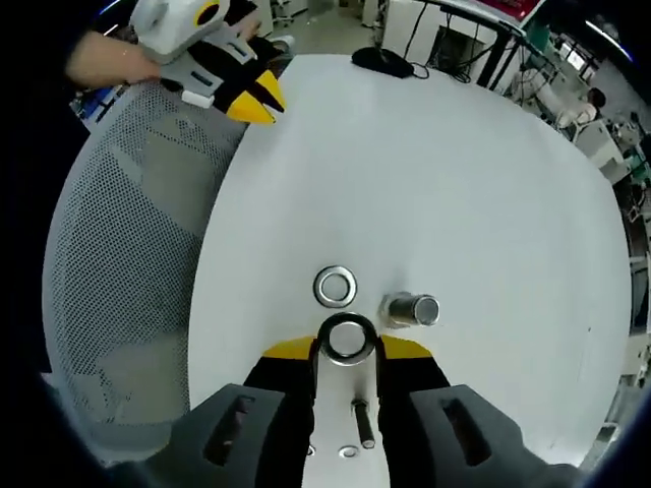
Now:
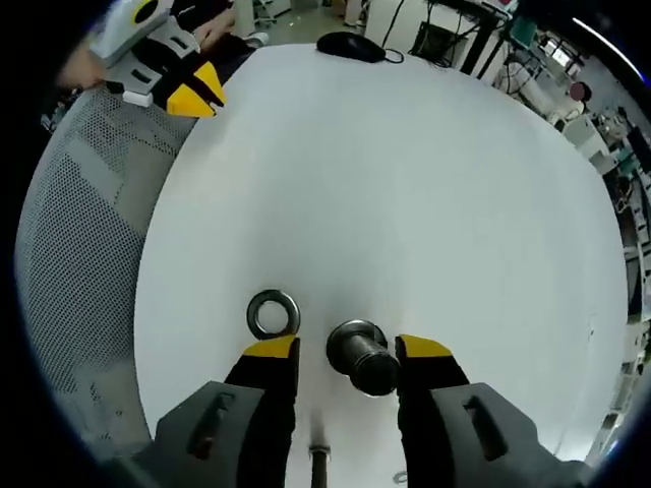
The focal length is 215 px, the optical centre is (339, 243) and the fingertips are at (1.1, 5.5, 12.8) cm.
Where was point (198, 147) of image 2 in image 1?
[254, 150]
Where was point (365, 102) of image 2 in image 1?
[399, 117]
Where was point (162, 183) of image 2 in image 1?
[216, 180]
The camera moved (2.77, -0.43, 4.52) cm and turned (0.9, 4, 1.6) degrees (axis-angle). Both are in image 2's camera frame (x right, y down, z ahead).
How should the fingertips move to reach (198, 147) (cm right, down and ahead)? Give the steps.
Same point in image 1: (254, 150)
Lens distortion: too large to triangulate
Depth ≈ 17.1 cm
Right of the camera ≈ -14.5 cm
Down from the camera ≈ -9.8 cm
From the fingertips = (right, down, depth) - fingertips = (-14.5, -9.8, 17.1) - (1.1, 5.5, 12.8) = (-15.6, -15.3, 4.3) cm
Between the fingers? no
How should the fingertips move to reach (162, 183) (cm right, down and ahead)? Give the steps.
Same point in image 1: (216, 180)
Lens distortion: too large to triangulate
Depth ≈ 17.0 cm
Right of the camera ≈ -19.5 cm
Down from the camera ≈ -6.6 cm
From the fingertips = (right, down, depth) - fingertips = (-19.5, -6.6, 17.0) - (1.1, 5.5, 12.8) = (-20.6, -12.1, 4.2) cm
Between the fingers? no
